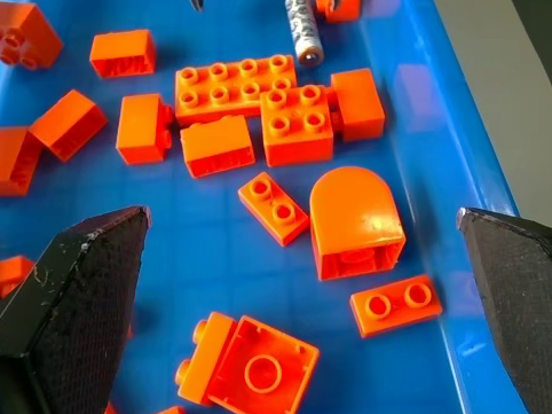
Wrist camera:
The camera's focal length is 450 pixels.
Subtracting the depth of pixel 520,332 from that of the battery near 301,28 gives 0.143 metres.
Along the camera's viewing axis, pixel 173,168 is 0.204 metres out.
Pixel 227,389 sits 0.153 metres from the camera.
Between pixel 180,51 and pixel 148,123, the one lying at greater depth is pixel 180,51.
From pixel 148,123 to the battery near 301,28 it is 0.090 metres.
